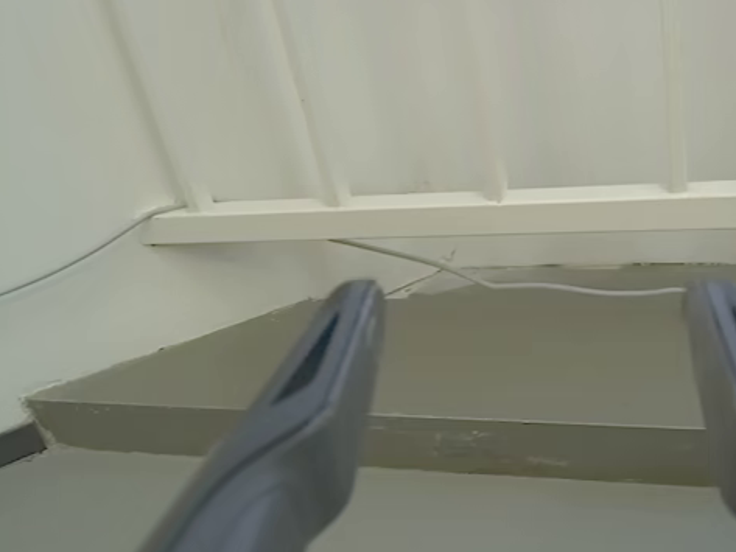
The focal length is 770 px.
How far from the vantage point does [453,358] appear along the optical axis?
2.932 ft

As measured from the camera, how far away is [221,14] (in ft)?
3.10

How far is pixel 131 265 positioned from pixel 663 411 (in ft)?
2.21

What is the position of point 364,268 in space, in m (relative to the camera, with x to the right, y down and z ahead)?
(0.000, -0.012, 1.105)

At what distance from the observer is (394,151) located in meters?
1.05

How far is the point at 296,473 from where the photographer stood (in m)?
0.08

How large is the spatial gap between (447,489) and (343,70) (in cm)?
55.2

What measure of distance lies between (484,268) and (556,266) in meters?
0.10

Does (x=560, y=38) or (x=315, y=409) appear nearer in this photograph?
(x=315, y=409)

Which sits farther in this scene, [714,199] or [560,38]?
[560,38]

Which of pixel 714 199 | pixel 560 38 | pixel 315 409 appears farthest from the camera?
pixel 560 38

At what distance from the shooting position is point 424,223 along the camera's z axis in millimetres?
842

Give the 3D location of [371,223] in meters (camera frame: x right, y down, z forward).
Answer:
(0.006, -0.060, 0.872)

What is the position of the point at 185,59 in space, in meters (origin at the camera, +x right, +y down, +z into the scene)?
(-0.213, -0.260, 0.949)

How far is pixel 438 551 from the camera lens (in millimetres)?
739

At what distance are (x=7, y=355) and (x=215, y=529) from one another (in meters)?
1.03

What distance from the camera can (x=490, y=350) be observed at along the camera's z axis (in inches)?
35.13

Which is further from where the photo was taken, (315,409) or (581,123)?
(581,123)

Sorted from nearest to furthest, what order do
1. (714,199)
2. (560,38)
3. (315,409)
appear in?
1. (315,409)
2. (714,199)
3. (560,38)

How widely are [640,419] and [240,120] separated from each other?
0.61 meters

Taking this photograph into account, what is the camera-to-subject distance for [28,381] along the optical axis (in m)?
1.04

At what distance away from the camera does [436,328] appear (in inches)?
37.89

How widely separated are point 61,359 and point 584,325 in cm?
65.8
